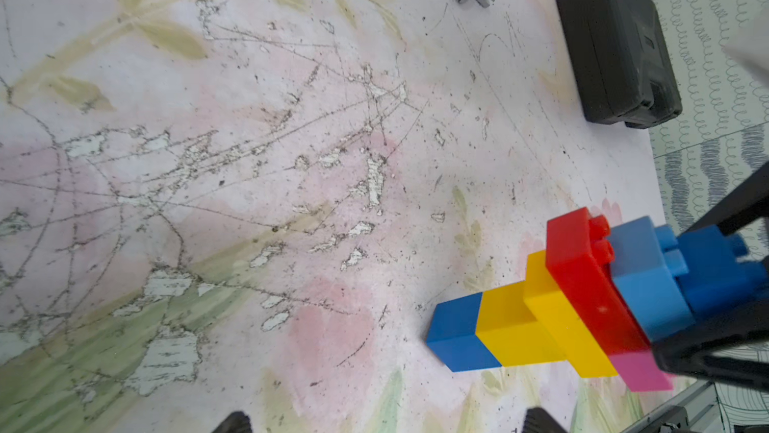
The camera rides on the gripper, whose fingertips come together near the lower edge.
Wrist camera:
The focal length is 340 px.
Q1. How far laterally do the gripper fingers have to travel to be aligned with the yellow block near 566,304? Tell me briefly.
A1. It comes to 8 centimetres right.

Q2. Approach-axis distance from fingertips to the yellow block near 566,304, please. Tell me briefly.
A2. Around 6 centimetres to go.

